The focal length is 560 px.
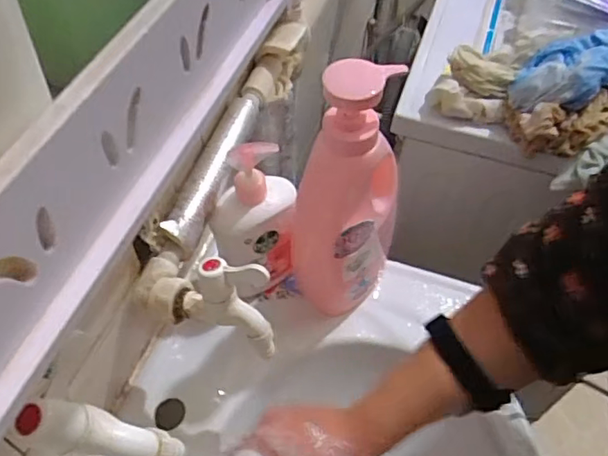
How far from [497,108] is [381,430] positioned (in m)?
0.44

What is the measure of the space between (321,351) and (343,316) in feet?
0.15

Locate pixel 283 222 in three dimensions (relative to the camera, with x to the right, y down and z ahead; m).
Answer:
(-0.021, -0.006, 0.563)

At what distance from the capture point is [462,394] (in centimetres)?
45.4

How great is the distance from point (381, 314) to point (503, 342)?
176 millimetres

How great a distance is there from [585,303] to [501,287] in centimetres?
6.2

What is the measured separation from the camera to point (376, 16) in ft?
4.70

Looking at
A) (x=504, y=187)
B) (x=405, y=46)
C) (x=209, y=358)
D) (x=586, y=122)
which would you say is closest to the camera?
(x=209, y=358)

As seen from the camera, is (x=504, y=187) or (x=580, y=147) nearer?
(x=580, y=147)

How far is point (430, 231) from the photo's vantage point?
82.4 cm

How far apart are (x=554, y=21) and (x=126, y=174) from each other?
0.73 meters

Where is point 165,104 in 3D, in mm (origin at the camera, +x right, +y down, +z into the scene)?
(-52, -46, 209)

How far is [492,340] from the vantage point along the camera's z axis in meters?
0.46

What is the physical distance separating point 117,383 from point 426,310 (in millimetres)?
333

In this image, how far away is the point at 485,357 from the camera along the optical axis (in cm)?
46.4

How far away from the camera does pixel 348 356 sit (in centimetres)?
59.4

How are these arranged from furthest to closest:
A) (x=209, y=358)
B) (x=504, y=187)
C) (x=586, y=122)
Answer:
(x=504, y=187) > (x=586, y=122) > (x=209, y=358)

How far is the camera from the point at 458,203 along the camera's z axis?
2.524 ft

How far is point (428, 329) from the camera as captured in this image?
0.50 m

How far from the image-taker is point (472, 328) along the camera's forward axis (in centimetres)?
46.9

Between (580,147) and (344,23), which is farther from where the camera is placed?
(344,23)

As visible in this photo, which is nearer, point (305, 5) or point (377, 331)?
point (377, 331)

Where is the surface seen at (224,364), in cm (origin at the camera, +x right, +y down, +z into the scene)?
(-8.4, 14.5, 58.7)
